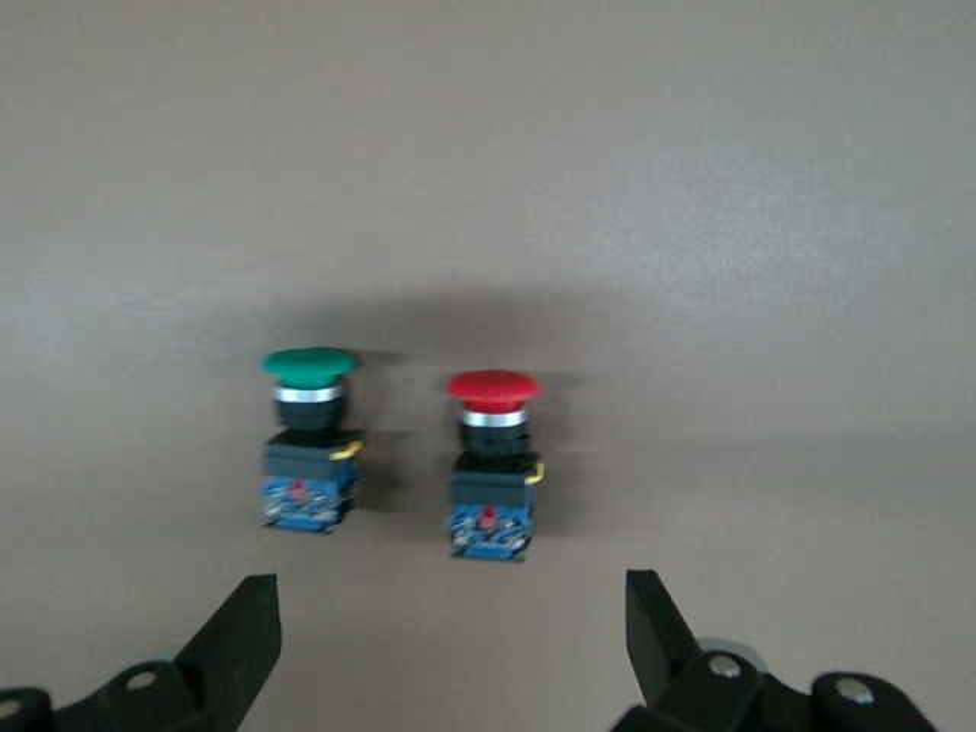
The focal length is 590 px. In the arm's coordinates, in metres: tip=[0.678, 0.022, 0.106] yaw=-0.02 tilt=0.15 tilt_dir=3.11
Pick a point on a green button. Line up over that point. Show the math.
Green button: at (310, 439)
Where the gripper would land: (495, 484)
Gap right in the image ≈ -0.085 m
Gap up in the image ≈ 0.016 m
Image right, in the arm's axes = (cos(yaw), sin(yaw)) = (cos(-0.02), sin(-0.02)) = (1.000, -0.020)
Image up, in the arm's axes = (-sin(yaw), cos(yaw)) = (0.020, 1.000)
Move = gap right × image right + gap up × image up = -0.085 × (1.000, -0.020) + 0.016 × (0.020, 1.000) = (-0.085, 0.018) m
New position = tip + move = (0.678, 0.022) + (-0.085, 0.018) = (0.593, 0.040) m
Distance to move = √((-0.085)² + 0.018²) = 0.087 m
Lined up to begin with (within 0.02 m)? 0.087 ≥ 0.02, so no
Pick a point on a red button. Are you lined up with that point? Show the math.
Red button: at (491, 465)
Where the gripper would land: (495, 484)
Gap right in the image ≈ -0.002 m
Gap up in the image ≈ 0.007 m
Image right, in the arm's axes = (cos(yaw), sin(yaw)) = (cos(-0.02), sin(-0.02)) = (1.000, -0.020)
Image up, in the arm's axes = (-sin(yaw), cos(yaw)) = (0.020, 1.000)
Move = gap right × image right + gap up × image up = -0.002 × (1.000, -0.020) + 0.007 × (0.020, 1.000) = (-0.002, 0.007) m
New position = tip + move = (0.678, 0.022) + (-0.002, 0.007) = (0.676, 0.029) m
Distance to move = √((-0.002)² + 0.007²) = 0.007 m
Lined up (within 0.02 m)? 0.007 < 0.02, so yes
